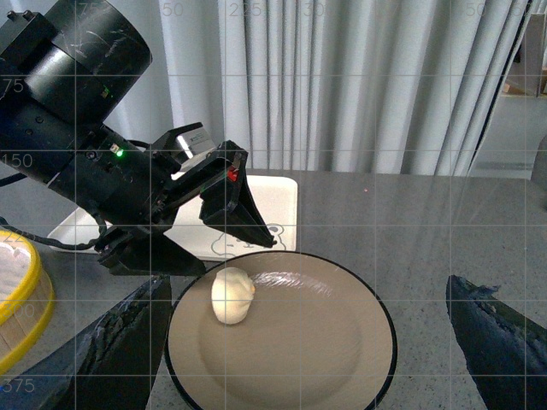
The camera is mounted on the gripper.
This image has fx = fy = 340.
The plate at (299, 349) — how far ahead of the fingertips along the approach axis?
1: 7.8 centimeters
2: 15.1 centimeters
2
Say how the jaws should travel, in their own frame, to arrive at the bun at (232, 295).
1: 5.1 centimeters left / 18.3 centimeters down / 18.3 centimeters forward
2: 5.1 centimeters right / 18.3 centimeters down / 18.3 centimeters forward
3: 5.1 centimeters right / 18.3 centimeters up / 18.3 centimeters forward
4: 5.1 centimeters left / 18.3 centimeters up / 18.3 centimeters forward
1
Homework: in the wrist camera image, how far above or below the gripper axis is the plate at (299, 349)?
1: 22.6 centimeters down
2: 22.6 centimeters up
1
